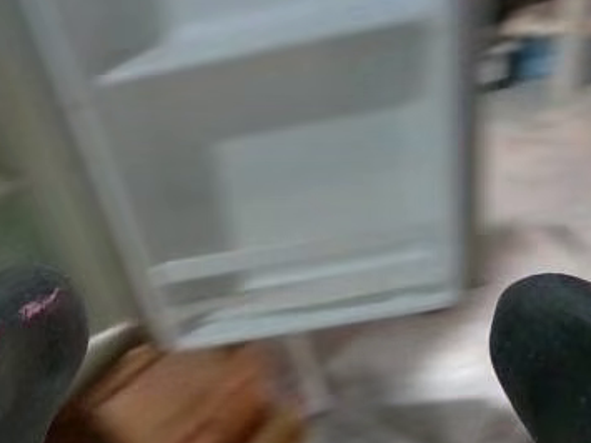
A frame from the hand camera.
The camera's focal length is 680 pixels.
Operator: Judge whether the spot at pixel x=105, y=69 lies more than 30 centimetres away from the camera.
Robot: Yes.
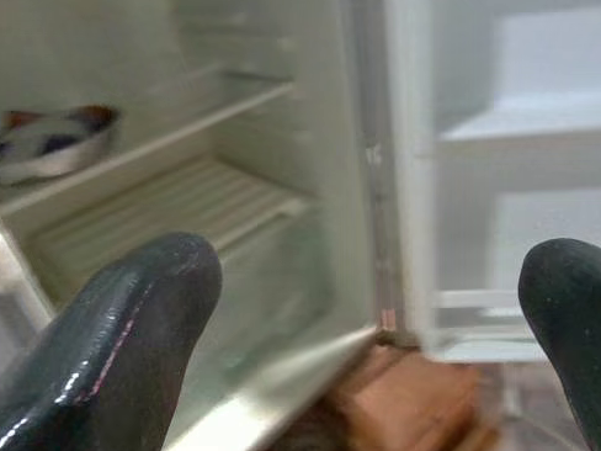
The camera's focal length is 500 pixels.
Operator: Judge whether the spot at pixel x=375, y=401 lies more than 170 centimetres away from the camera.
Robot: No.
